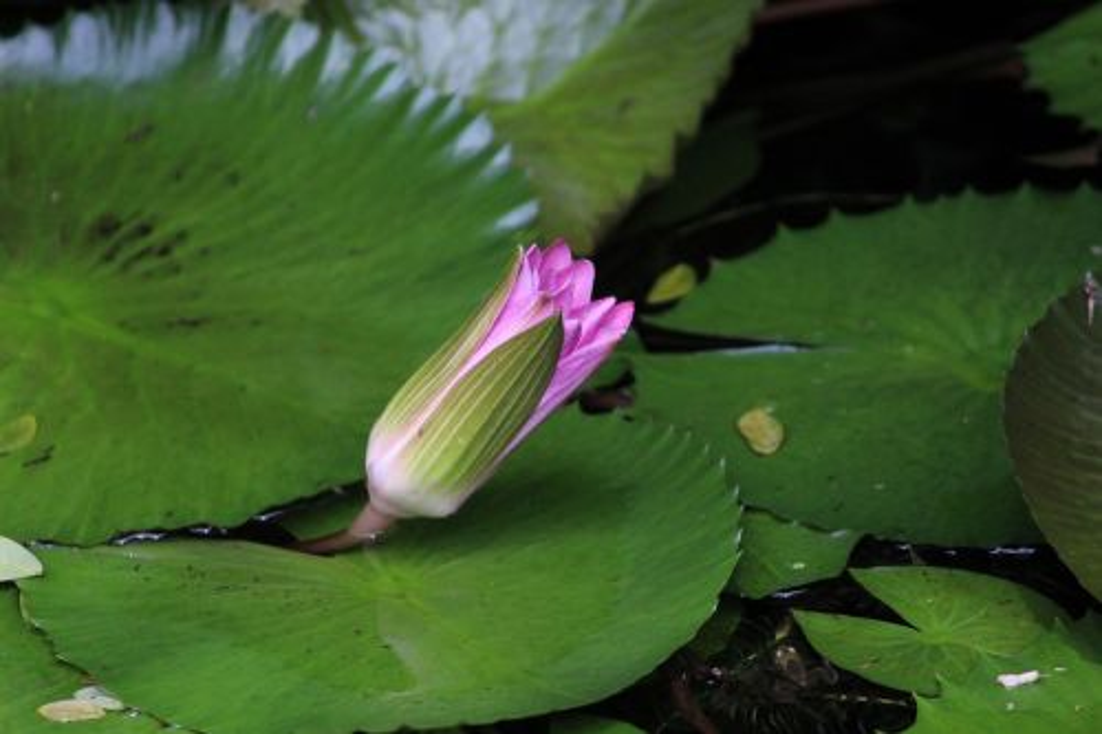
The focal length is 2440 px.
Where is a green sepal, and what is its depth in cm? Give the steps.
Pixel: (446, 360)
Opposite edges: (384, 433), (523, 250)
Apparent span = sqrt((523 - 384)^2 + (433 - 250)^2) = 230 px
Physical span: about 6.1 cm
Depth = focal length * physical span / apparent span = 2440 * 6.1 / 230 = 64.7 cm
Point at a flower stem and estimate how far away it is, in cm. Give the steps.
Pixel: (351, 534)
Opposite edges: (296, 549), (395, 519)
Apparent span = sqrt((395 - 296)^2 + (549 - 519)^2) = 103 px
Physical span: about 2.9 cm
Depth = focal length * physical span / apparent span = 2440 * 2.9 / 103 = 68.7 cm
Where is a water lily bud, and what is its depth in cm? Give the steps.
Pixel: (488, 389)
Opposite edges: (327, 549), (591, 263)
Apparent span = sqrt((591 - 327)^2 + (549 - 263)^2) = 389 px
Physical span: about 10.3 cm
Depth = focal length * physical span / apparent span = 2440 * 10.3 / 389 = 64.6 cm
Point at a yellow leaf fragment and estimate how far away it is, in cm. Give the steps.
Pixel: (71, 710)
Opposite edges: (38, 710), (106, 713)
Apparent span = sqrt((106 - 38)^2 + (713 - 710)^2) = 68 px
Physical span: about 1.8 cm
Depth = focal length * physical span / apparent span = 2440 * 1.8 / 68 = 64.6 cm
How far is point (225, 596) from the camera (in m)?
0.651
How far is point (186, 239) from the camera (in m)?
0.769
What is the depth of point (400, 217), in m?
0.787
